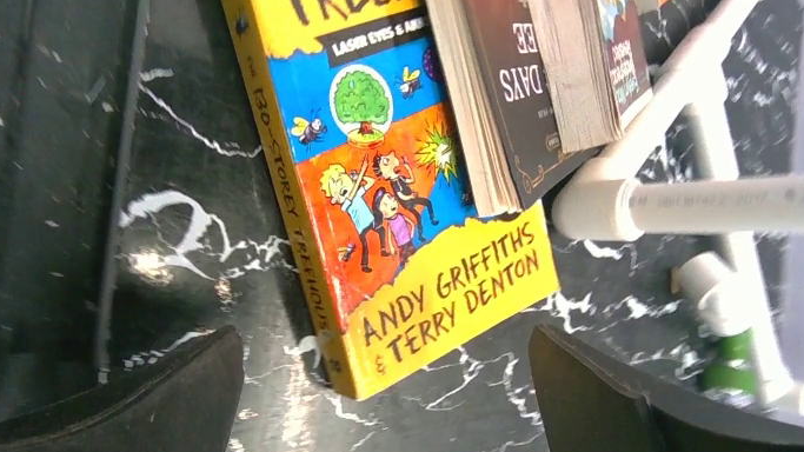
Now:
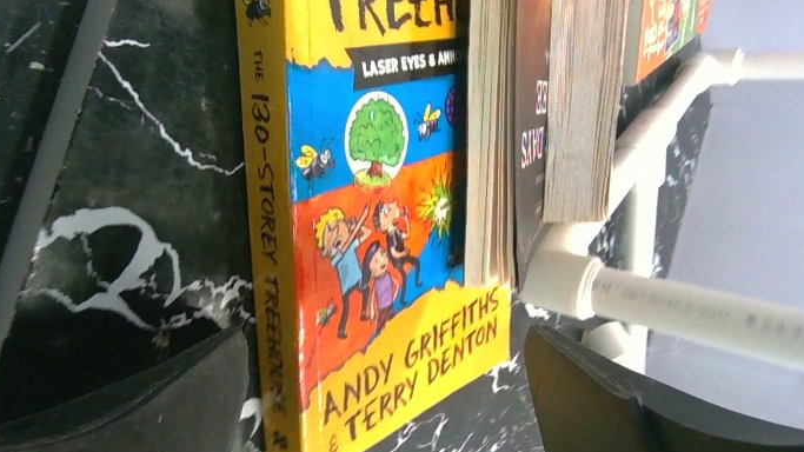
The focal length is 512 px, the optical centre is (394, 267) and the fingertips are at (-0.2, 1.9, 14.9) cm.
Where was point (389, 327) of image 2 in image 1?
[412, 262]
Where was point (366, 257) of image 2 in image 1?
[375, 202]
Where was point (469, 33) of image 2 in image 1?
out of view
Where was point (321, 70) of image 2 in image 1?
[297, 58]
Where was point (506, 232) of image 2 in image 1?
[500, 160]
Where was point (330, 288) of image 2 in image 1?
[345, 230]
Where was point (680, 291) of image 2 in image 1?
[716, 187]
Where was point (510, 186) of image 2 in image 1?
[493, 120]
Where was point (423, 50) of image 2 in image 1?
[388, 23]
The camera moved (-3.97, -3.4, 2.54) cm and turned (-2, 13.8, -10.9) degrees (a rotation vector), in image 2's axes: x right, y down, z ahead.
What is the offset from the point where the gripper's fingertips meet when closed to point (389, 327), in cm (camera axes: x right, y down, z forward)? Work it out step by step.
Same point in image 1: (412, 262)
Lens distortion: small
With the camera's turn undone = (412, 262) rotated by (2, -13.8, 10.9) degrees = (290, 235)
Parallax in x = 290 - 389 = -99 px
Pixels from centre = 290 - 394 = -104 px
Depth = (focal length * move right - pixels from centre * move ahead) / parallax = (512 * (-3.97) - (-104) * 2.54) / (-99) = (-2032.64 - (-264.16)) / (-99) = -1768.48 / (-99) = 17.9 cm
Right of the camera = (x - centre x) * depth / focal length = (389 - 394) * 17.9 / 512 = -0.2 cm
Down from the camera = (y - centre y) * depth / focal length = (327 - 267) * 17.9 / 512 = 2.1 cm
Offset = (right, down, depth) - fingertips = (-0.2, 2.1, 17.9) - (-0.2, 1.9, 14.9) = (0.0, 0.2, 3.0) cm
Between the fingers? no
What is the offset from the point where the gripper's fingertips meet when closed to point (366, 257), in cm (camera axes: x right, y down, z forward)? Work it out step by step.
Same point in image 1: (375, 202)
Lens distortion: small
With the camera's turn undone = (375, 202) rotated by (2, -13.8, 10.9) degrees = (263, 167)
Parallax in x = 263 - 366 = -103 px
Pixels from centre = 263 - 394 = -131 px
Depth = (focal length * move right - pixels from centre * move ahead) / parallax = (512 * (-3.97) - (-131) * 2.54) / (-103) = (-2032.64 - (-332.74)) / (-103) = -1699.9 / (-103) = 16.5 cm
Right of the camera = (x - centre x) * depth / focal length = (366 - 394) * 16.5 / 512 = -0.9 cm
Down from the camera = (y - centre y) * depth / focal length = (257 - 267) * 16.5 / 512 = -0.3 cm
Offset = (right, down, depth) - fingertips = (-0.9, -0.3, 16.5) - (-0.2, 1.9, 14.9) = (-0.7, -2.2, 1.6) cm
Between the fingers? no
